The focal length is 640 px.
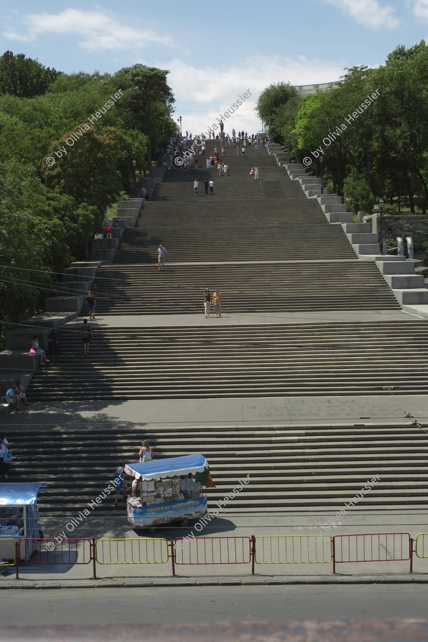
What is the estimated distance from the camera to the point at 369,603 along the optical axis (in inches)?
420

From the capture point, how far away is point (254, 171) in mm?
49094

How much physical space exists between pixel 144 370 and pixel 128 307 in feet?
22.9

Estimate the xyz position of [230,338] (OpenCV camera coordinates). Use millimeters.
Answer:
(638, 674, 24688)

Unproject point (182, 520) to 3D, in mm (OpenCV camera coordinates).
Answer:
(-706, 4437, 14133)

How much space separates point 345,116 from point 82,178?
2080 centimetres

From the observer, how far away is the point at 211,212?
4153 cm

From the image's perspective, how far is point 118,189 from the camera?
3656 centimetres

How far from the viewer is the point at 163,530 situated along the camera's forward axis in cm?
1410

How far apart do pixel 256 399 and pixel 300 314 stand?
7.71 meters

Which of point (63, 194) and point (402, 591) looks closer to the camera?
point (402, 591)

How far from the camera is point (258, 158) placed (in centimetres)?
5616

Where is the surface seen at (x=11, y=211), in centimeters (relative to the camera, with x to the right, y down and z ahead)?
(-655, -354, 2059)

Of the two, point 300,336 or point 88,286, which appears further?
point 88,286

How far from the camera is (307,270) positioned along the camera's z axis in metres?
32.0

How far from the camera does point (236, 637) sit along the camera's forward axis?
952cm

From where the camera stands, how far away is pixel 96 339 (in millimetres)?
24969

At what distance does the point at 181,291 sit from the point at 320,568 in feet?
65.0

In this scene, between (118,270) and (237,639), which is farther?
(118,270)

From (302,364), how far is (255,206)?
21.9m

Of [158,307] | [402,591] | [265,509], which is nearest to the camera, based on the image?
[402,591]

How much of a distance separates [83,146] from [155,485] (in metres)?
24.7

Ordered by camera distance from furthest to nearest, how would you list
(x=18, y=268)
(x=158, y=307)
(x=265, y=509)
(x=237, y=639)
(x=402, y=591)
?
(x=158, y=307) > (x=18, y=268) > (x=265, y=509) > (x=402, y=591) > (x=237, y=639)
